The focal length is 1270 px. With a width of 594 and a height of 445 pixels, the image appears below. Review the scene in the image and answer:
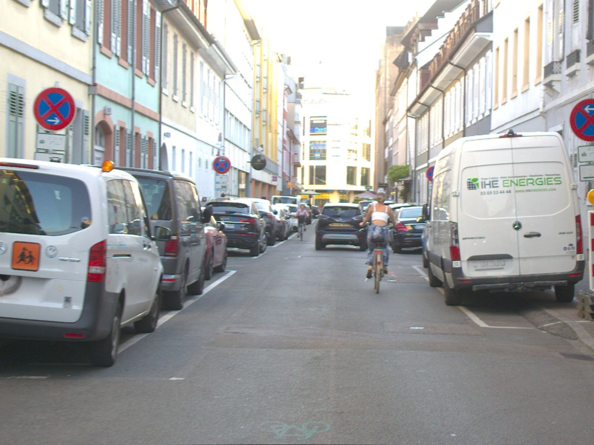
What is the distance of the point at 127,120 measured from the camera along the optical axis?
3325cm

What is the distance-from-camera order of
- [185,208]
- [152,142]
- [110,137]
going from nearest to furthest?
[185,208], [110,137], [152,142]

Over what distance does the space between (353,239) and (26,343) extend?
31020 mm

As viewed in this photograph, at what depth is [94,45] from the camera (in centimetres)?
2876

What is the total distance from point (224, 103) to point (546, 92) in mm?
24608

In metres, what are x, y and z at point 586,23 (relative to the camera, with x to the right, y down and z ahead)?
(7.07, -4.85, 31.20)

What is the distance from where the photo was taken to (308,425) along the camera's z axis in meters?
9.07

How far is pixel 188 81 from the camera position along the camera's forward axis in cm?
4591

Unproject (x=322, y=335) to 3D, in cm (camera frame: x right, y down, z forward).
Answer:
(31, 137, 1558)

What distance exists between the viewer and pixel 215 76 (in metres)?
54.6

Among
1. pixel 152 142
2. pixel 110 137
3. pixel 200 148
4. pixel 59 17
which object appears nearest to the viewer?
pixel 59 17

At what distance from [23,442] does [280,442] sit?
169cm

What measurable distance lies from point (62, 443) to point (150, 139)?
2944cm

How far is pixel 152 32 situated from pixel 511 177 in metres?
20.8

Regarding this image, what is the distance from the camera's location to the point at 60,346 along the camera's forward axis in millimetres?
11014

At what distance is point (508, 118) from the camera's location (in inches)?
1834

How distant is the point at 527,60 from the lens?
42291 millimetres

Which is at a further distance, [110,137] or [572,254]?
[110,137]

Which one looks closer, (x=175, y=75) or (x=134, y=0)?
(x=134, y=0)

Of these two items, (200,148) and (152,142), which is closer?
(152,142)

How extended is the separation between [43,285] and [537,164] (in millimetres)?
9387

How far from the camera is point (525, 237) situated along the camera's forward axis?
1840 centimetres

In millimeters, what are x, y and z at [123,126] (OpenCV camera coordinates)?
(-4484, -2464, 32691)
